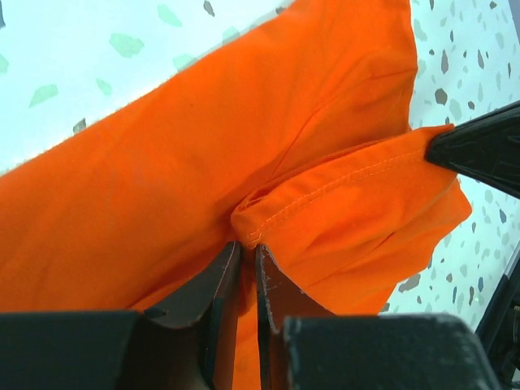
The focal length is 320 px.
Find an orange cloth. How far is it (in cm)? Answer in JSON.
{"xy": [279, 144], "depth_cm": 17.2}
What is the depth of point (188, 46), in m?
0.164
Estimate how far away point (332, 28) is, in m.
0.188
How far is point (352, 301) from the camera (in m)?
0.210
